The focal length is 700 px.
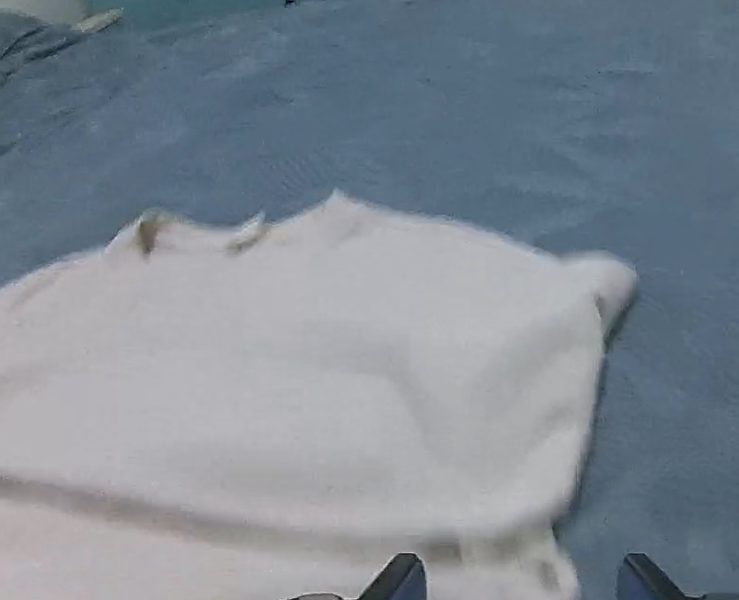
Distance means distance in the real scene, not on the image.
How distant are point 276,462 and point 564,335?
155 millimetres

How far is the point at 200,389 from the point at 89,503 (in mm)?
88

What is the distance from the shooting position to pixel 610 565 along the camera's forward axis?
24.7 centimetres

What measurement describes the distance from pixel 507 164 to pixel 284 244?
0.185 meters

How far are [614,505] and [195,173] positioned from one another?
518mm

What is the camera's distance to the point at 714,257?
1.313 ft

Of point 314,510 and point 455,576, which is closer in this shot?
point 455,576

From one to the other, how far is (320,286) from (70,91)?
82.9 centimetres

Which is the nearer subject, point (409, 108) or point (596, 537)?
point (596, 537)

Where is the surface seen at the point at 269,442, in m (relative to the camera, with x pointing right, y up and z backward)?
(-0.049, -0.065, -0.334)

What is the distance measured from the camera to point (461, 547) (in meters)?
0.247

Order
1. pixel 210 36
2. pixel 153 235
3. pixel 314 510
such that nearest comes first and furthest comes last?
pixel 314 510, pixel 153 235, pixel 210 36

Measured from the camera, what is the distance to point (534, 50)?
2.616ft

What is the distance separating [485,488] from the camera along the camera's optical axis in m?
0.279

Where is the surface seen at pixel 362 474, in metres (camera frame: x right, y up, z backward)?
(-0.004, -0.075, -0.304)

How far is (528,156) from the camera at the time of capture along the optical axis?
1.830 feet

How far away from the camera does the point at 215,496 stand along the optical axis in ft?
1.019

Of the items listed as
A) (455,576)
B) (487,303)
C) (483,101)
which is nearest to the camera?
(455,576)

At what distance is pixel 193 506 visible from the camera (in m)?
0.307

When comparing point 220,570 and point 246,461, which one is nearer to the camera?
point 220,570

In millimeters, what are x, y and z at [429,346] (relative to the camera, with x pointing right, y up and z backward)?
(30, -24, -367)

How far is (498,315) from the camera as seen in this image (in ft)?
1.229

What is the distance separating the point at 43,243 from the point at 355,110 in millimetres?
331
